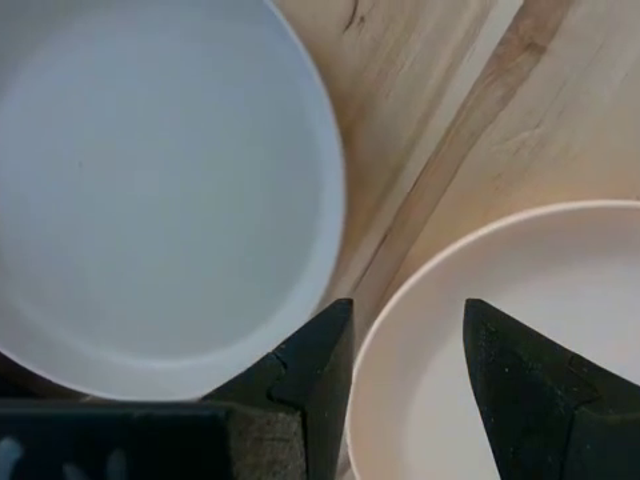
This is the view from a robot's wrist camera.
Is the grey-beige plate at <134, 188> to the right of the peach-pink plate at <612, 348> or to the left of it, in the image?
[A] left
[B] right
A

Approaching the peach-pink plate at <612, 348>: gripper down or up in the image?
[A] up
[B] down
B

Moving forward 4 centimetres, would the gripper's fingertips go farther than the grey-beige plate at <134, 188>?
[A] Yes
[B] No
B

